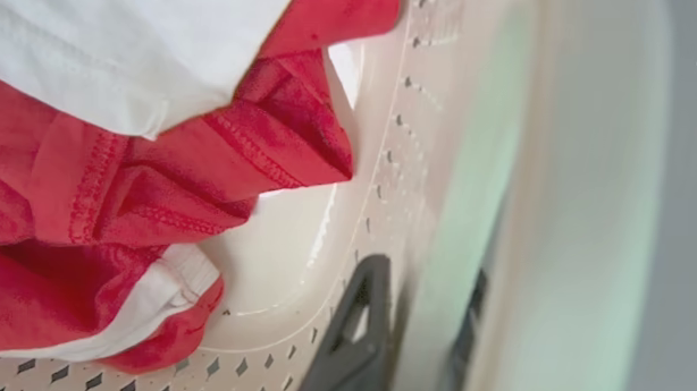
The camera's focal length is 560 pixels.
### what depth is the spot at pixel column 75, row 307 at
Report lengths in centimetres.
19.3

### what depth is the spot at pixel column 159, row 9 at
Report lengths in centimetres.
18.4

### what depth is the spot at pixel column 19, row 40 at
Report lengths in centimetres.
17.9

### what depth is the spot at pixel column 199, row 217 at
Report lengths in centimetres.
20.3

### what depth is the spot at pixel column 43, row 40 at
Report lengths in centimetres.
18.0

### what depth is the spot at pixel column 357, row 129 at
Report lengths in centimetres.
21.8

